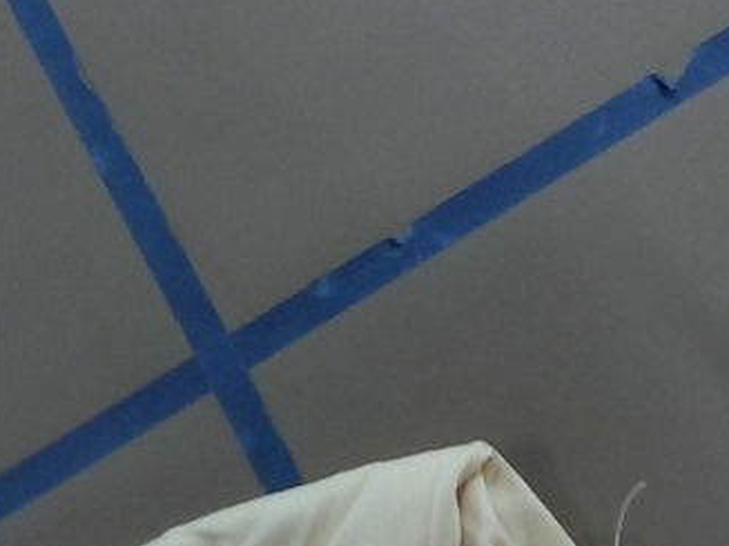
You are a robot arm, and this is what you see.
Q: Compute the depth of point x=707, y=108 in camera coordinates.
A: Approximately 0.238 m.
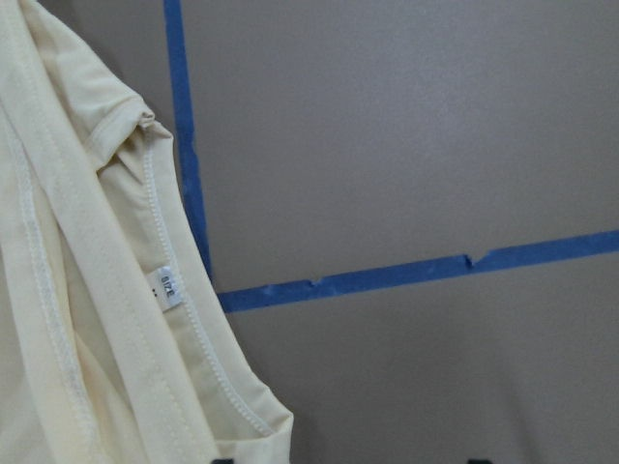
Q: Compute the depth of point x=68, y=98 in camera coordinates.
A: Approximately 0.233 m.
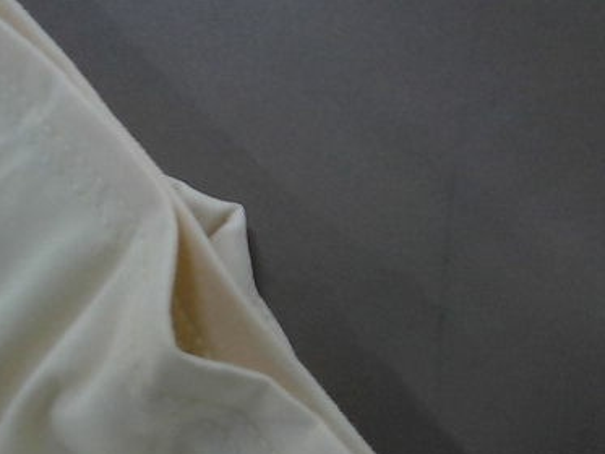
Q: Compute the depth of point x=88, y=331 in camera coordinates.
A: Approximately 0.168 m.
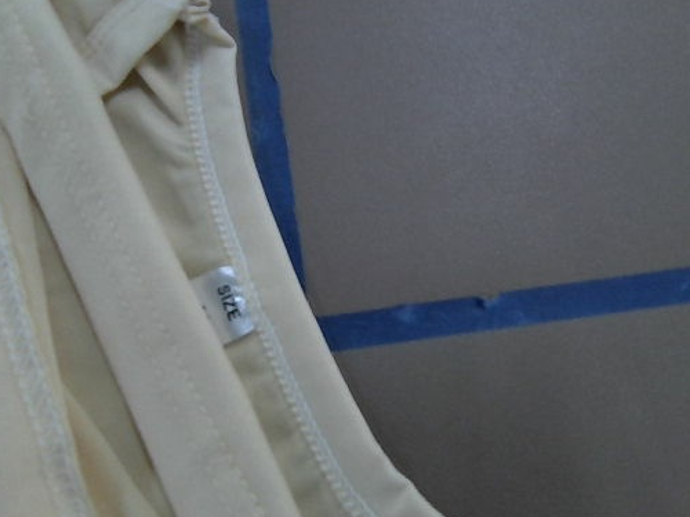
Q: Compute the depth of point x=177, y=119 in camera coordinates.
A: Approximately 0.187 m.
